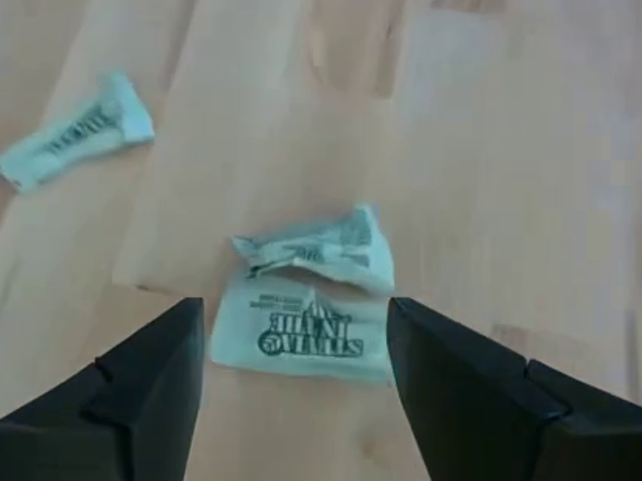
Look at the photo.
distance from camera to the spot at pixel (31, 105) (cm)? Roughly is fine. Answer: 19 centimeters
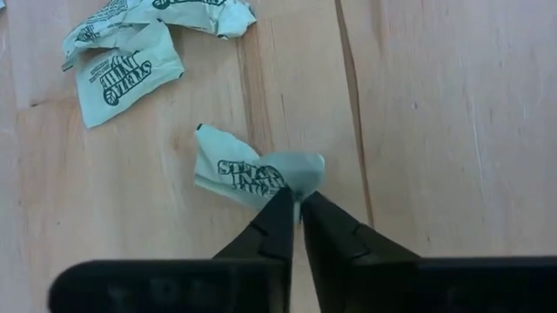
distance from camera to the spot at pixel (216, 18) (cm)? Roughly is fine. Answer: 11 centimeters
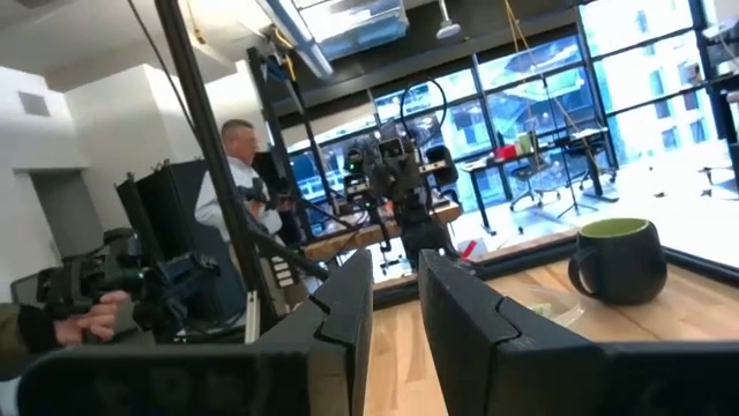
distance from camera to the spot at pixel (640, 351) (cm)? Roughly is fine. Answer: 4 centimeters
